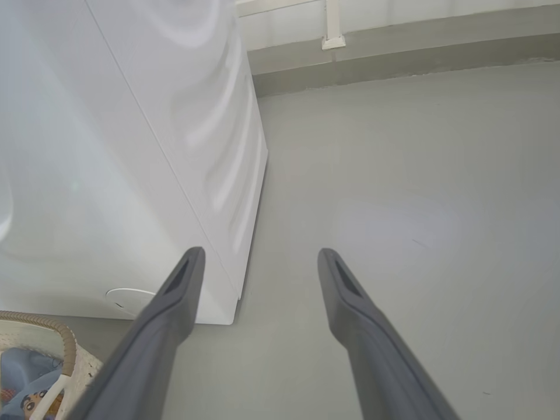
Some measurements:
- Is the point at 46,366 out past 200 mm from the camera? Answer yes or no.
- yes
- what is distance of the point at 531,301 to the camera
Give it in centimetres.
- approximately 38.2 cm
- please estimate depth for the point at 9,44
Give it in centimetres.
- approximately 14.3 cm
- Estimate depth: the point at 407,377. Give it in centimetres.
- approximately 6.2 cm
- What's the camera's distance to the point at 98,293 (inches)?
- approximately 13.9 in
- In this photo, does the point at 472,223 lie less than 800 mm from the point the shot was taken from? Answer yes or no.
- yes
